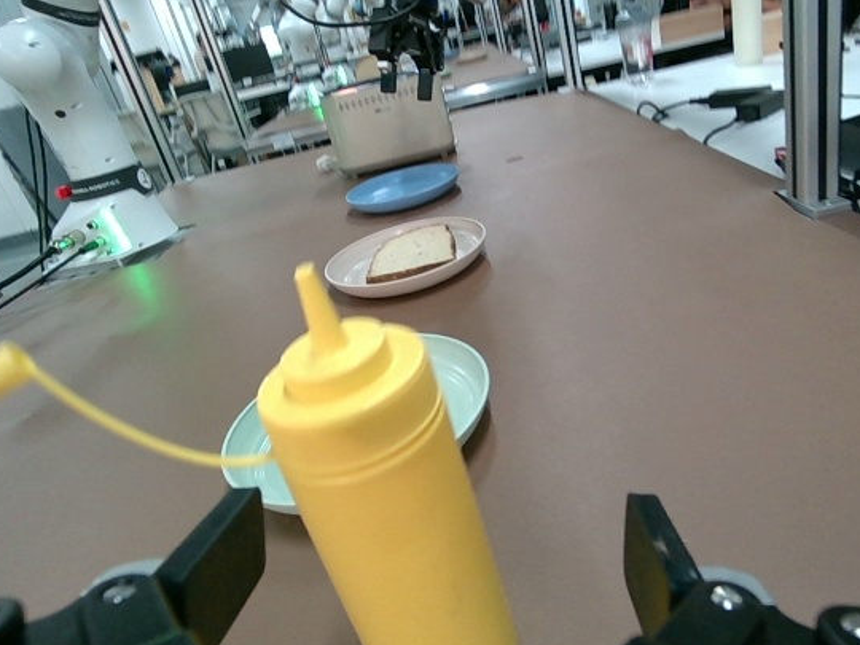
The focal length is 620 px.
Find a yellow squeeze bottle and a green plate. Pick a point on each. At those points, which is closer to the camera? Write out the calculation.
Yellow squeeze bottle: pixel (351, 406), depth ≈ 19.3 cm
Green plate: pixel (461, 368), depth ≈ 49.2 cm
Depths: 19.3 < 49.2
Closer to the camera: yellow squeeze bottle
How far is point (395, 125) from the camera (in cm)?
124.2
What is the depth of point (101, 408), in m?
0.588
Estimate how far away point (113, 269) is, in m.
1.038
